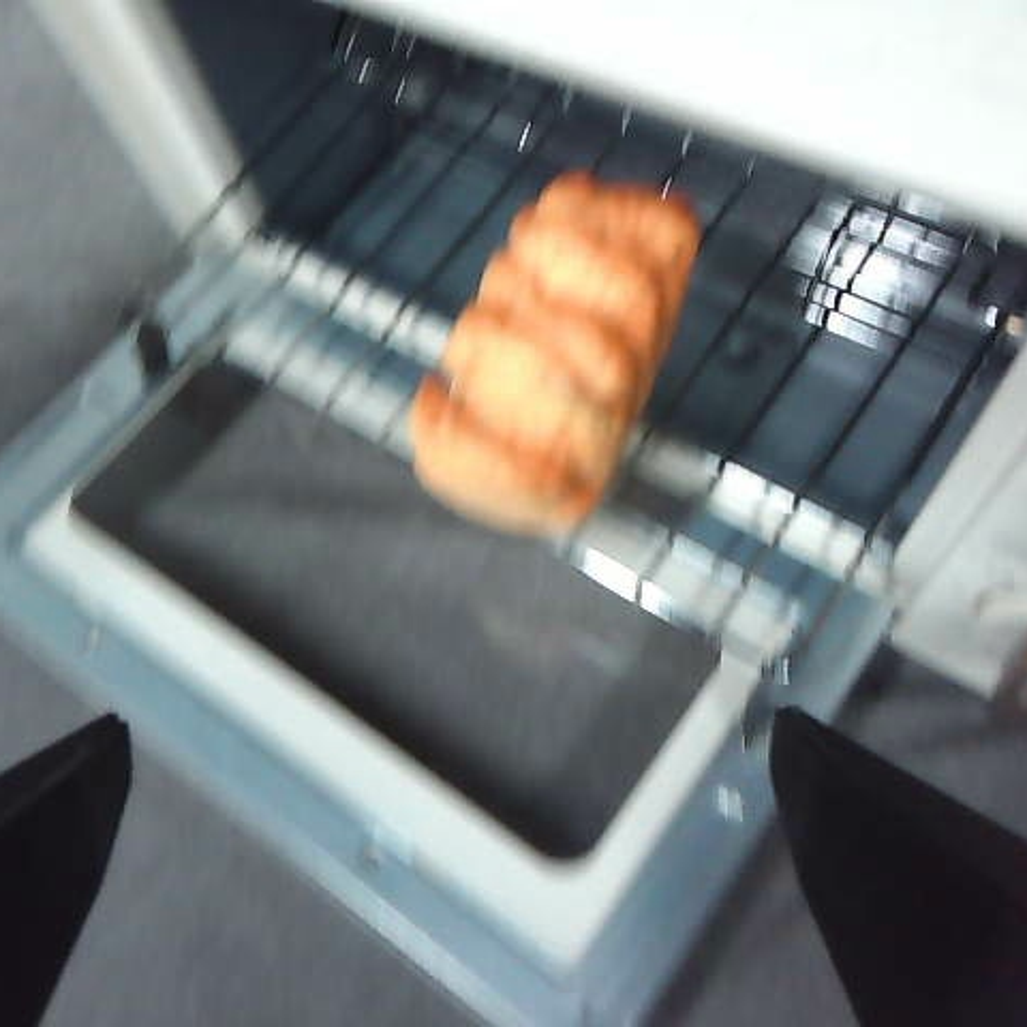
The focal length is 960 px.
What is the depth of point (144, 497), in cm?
40.0
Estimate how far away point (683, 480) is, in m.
0.30
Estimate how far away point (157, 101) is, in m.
0.33
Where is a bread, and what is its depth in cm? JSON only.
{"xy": [529, 405], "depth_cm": 24.8}
